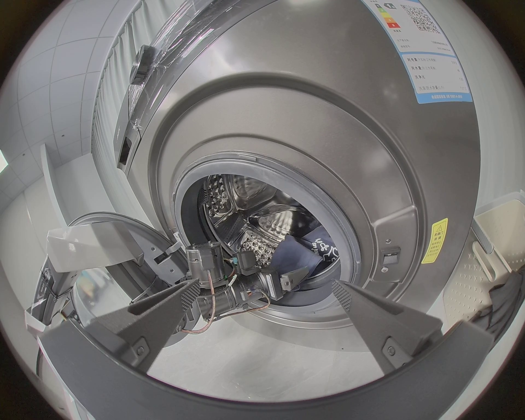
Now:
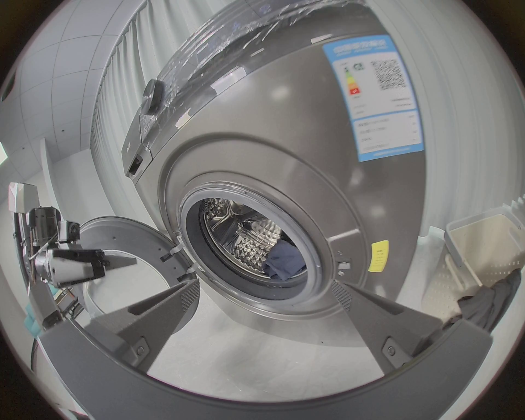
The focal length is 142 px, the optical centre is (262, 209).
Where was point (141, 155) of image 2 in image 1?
[130, 137]
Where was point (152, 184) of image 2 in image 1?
[143, 171]
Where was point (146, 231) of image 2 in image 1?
[138, 227]
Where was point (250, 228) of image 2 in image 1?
[257, 224]
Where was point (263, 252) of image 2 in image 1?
[272, 250]
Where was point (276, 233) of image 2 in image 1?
[285, 229]
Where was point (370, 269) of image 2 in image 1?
[423, 260]
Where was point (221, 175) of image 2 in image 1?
[222, 140]
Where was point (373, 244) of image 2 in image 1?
[433, 225]
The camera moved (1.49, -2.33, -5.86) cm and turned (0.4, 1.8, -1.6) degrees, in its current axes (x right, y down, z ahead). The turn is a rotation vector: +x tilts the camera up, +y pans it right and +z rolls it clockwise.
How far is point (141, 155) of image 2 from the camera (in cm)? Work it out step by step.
In image 1: (130, 137)
Lens distortion: too large to triangulate
Depth ≈ 23.4 cm
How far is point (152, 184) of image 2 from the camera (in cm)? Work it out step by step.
In image 1: (143, 171)
Lens distortion: too large to triangulate
Depth ≈ 27.4 cm
